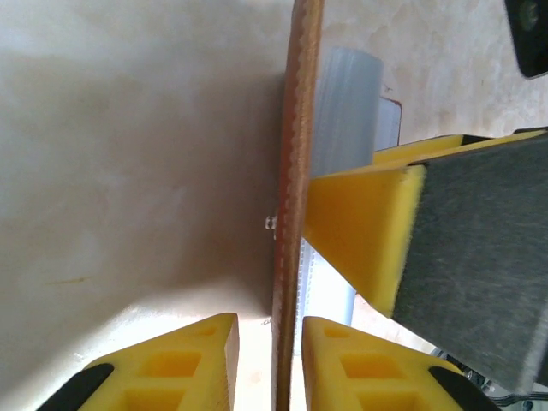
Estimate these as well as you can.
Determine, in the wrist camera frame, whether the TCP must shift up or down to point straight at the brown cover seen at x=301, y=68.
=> Up.
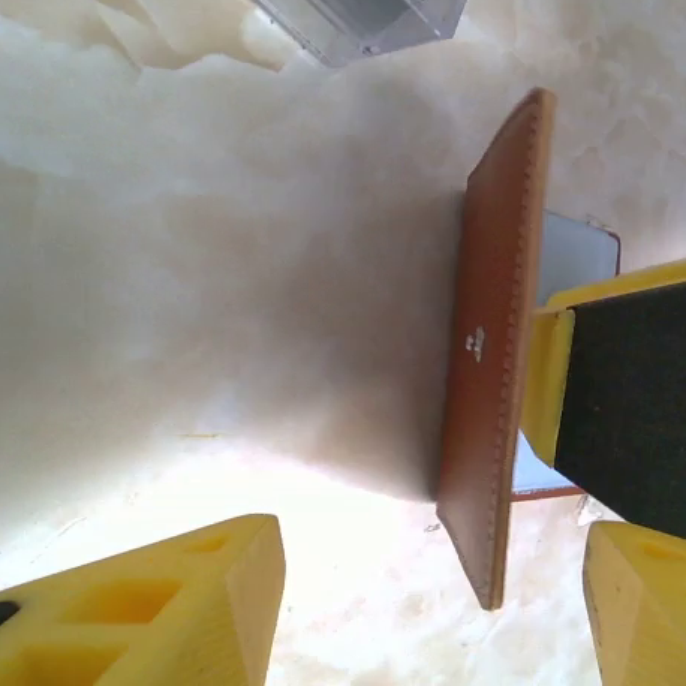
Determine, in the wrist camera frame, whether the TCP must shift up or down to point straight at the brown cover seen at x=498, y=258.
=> Up.
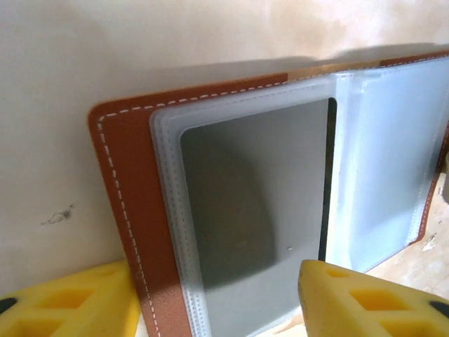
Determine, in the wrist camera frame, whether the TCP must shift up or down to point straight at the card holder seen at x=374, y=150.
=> Up.
